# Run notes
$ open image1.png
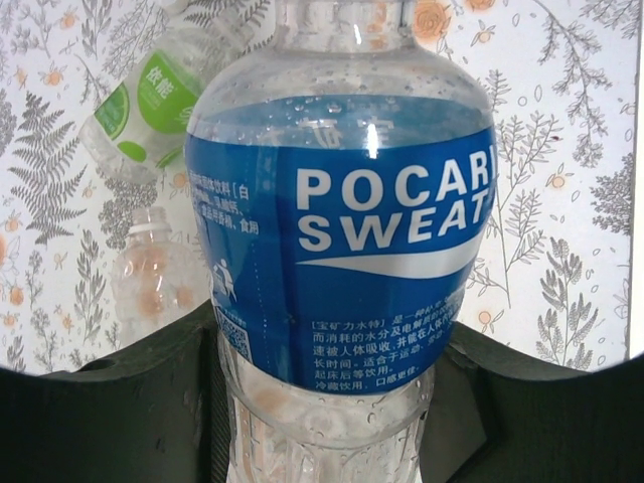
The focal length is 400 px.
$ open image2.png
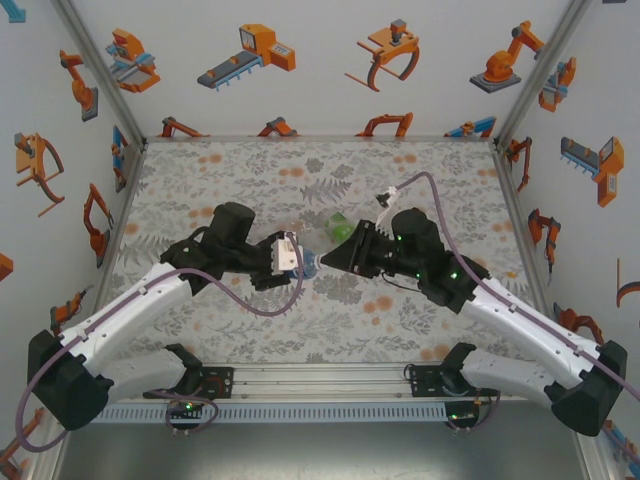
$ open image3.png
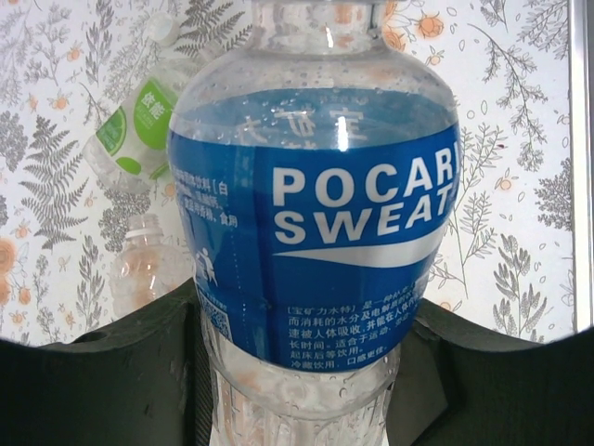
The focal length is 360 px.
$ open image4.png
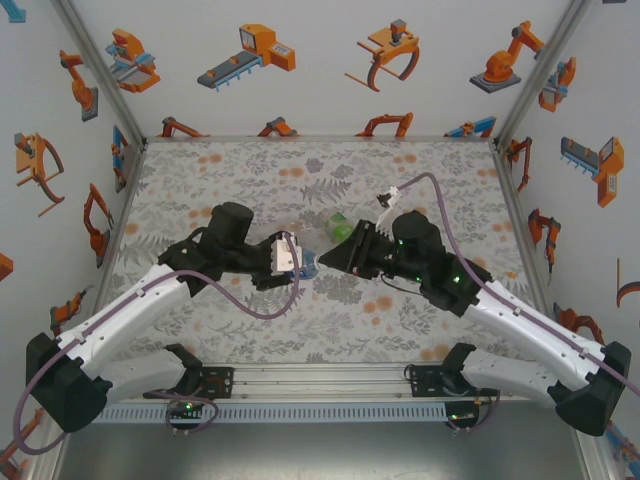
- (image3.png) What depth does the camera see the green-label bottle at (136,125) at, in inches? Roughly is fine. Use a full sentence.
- The camera is separated from the green-label bottle at (136,125) by 12 inches.
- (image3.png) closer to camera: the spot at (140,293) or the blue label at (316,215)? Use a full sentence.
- Comparing the spot at (140,293) and the blue label at (316,215), the smaller distance from the camera belongs to the blue label at (316,215).
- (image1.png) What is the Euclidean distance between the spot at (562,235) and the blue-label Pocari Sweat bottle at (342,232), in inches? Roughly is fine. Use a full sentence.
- A string stretched from the spot at (562,235) to the blue-label Pocari Sweat bottle at (342,232) would measure 11 inches.
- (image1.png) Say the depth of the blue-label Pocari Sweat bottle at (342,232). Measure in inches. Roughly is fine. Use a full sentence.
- The range from the camera to the blue-label Pocari Sweat bottle at (342,232) is 2 inches.
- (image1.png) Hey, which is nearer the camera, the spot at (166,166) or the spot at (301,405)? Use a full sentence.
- Depth-wise, of the spot at (166,166) and the spot at (301,405), the nearer is the spot at (301,405).
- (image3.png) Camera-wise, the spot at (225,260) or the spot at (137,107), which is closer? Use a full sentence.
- The spot at (225,260) and the spot at (137,107) differ in depth, and the closer of them is the spot at (225,260).
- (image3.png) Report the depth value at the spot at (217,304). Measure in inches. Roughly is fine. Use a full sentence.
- The depth at the spot at (217,304) is 3 inches.
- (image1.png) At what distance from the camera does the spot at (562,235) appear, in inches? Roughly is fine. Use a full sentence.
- Relative to the camera, the spot at (562,235) sits at a depth of 11 inches.
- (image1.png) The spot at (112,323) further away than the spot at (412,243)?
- yep
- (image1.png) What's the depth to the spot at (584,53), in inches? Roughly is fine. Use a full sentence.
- The camera sees the spot at (584,53) at a depth of 11 inches.
